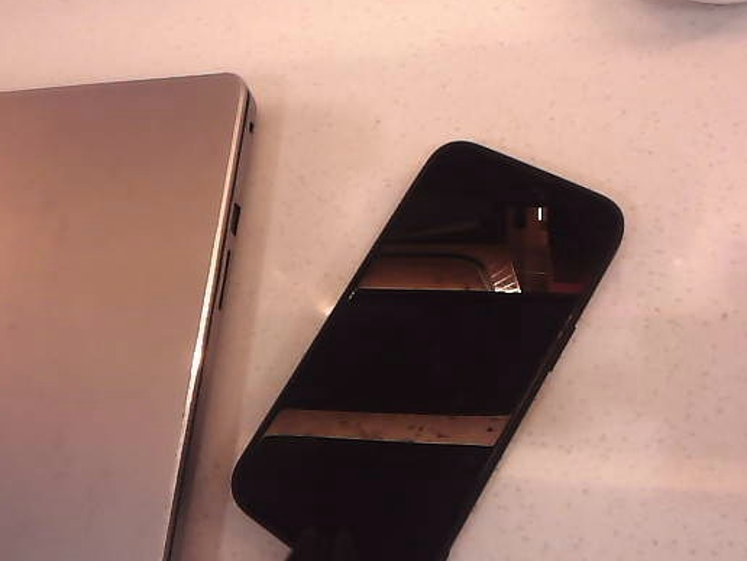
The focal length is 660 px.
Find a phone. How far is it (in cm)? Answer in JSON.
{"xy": [424, 379], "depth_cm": 23.1}
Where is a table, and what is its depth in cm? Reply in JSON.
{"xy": [699, 393], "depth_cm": 21.9}
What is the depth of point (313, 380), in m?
0.24
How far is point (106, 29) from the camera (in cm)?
33.9
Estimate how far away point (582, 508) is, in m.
0.21
